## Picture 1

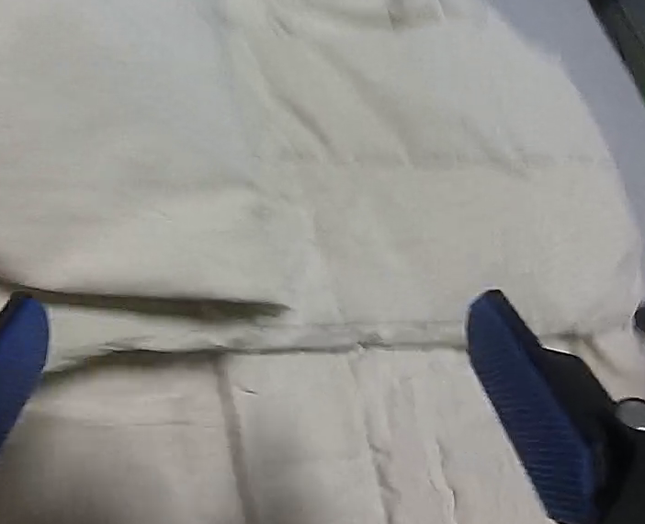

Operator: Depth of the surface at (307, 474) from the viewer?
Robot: approx. 226 mm
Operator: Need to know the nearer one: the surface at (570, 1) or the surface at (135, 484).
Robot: the surface at (135, 484)
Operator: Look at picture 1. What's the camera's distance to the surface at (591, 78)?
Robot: approx. 526 mm
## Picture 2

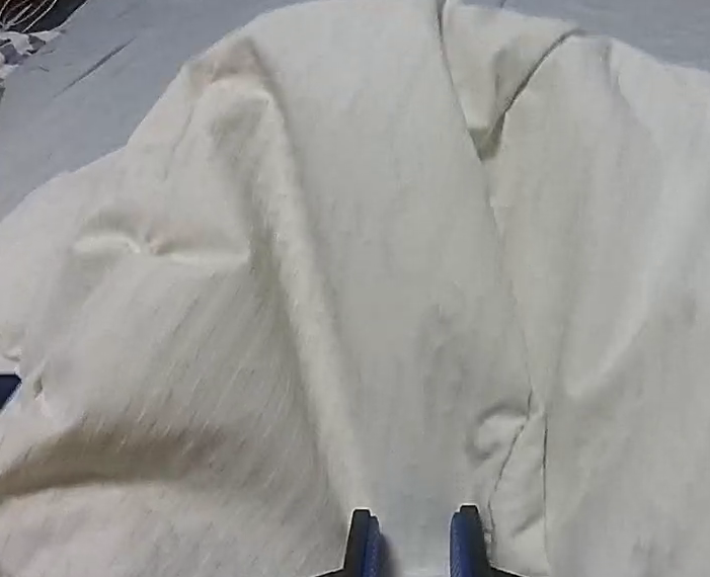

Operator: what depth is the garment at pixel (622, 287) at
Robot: approx. 139 mm
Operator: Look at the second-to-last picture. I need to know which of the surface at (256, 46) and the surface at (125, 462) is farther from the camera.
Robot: the surface at (256, 46)
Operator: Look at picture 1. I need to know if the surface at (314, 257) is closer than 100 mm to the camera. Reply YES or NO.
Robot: NO
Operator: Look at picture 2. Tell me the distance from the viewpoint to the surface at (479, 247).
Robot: approx. 151 mm
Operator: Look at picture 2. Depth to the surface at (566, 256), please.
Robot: approx. 148 mm
